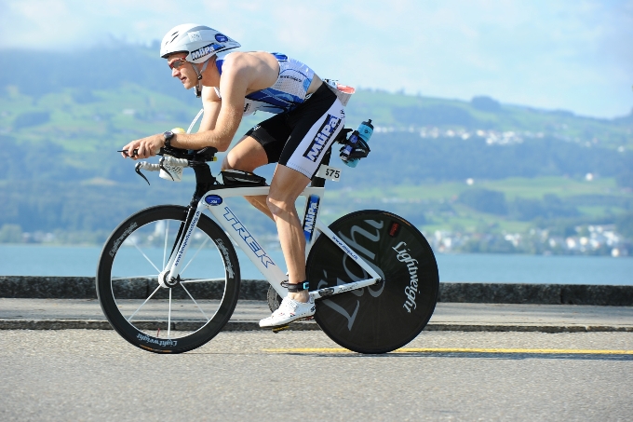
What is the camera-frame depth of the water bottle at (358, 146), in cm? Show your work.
Edges: (373, 126), (344, 163)
True size across the view ≈ 28.6 cm
Size in pixels = √((373 - 344)² + (163 - 126)²) = 47 px
Focal length ≈ 2040 px
Distance from the camera = focal length × true size / size in pixels = 2040 × 28.6 / 47 = 1241.4 cm
